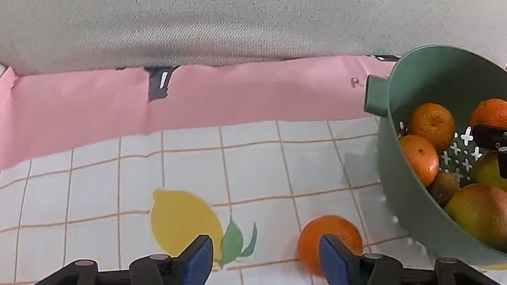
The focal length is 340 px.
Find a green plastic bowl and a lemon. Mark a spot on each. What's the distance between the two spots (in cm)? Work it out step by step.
Green plastic bowl: pixel (453, 78), depth ~ 28.8 cm
Lemon: pixel (180, 215), depth ~ 24.7 cm
Gap in the image plane ~ 27.1 cm
Depth gap = 28.8 - 24.7 = 4.1 cm
Distance = sqrt(gap in the image plane**2 + depth gap**2) = sqrt(27.1**2 + 4.1**2) = 27.4 cm
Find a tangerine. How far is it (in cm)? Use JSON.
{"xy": [420, 153], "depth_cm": 25.5}
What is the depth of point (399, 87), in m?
0.270
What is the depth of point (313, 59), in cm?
36.3
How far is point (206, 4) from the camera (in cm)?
32.9
